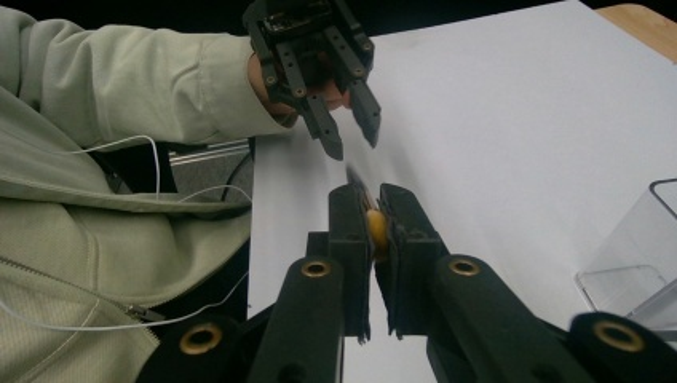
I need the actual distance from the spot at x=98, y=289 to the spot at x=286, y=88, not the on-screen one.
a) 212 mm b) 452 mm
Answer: a
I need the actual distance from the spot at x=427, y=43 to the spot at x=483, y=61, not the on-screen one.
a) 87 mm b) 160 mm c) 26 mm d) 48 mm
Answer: a
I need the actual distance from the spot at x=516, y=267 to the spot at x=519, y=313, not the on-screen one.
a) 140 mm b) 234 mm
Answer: b
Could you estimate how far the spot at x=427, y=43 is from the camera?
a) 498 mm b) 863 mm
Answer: a
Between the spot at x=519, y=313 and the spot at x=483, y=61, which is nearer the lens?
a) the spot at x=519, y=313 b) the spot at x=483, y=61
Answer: a
